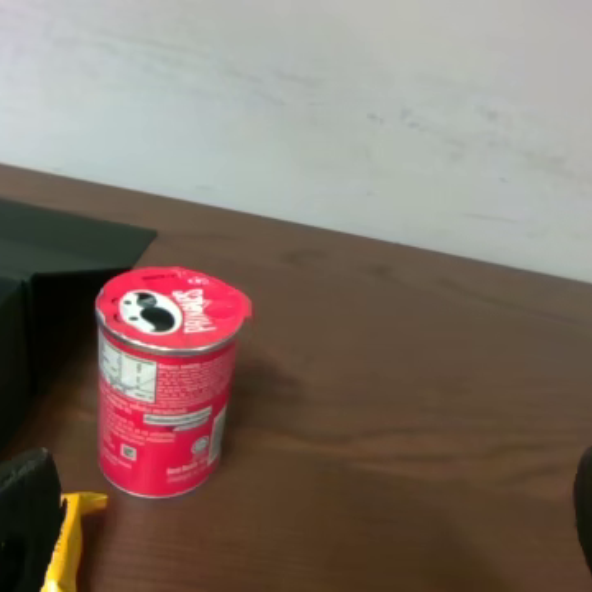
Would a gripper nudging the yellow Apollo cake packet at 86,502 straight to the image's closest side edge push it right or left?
left
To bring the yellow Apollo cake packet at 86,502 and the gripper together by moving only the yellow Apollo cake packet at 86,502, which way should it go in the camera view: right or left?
right
